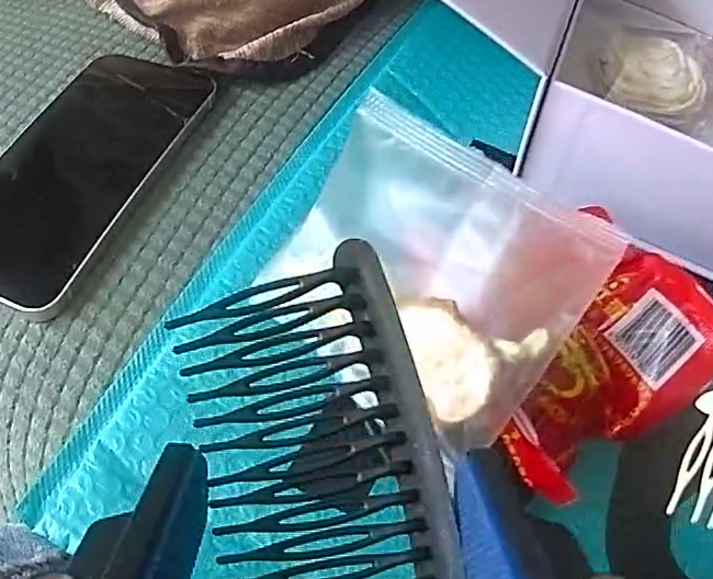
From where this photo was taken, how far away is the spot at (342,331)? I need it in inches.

5.2

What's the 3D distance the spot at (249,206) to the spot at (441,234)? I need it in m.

0.102

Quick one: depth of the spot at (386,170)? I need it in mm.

198

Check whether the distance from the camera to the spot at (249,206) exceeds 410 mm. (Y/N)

N

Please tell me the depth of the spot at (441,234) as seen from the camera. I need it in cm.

18.8

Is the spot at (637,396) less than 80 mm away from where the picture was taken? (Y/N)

N

